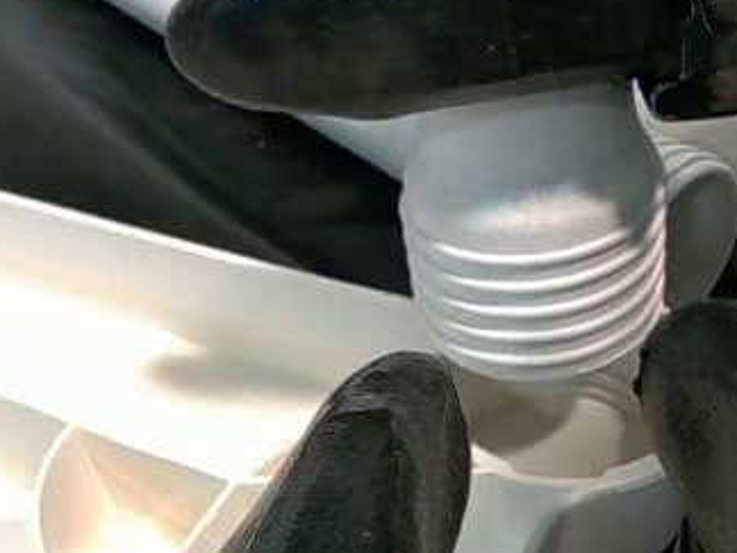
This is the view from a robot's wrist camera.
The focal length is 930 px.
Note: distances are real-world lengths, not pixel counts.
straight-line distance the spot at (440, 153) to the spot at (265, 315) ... 3.7 inches
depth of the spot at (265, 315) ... 8.2 inches
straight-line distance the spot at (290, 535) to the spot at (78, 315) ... 7.3 inches
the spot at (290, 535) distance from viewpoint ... 2.6 inches
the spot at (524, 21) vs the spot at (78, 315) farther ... the spot at (78, 315)
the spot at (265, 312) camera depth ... 8.2 inches
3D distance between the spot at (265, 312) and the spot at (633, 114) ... 4.3 inches
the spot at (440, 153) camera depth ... 4.8 inches
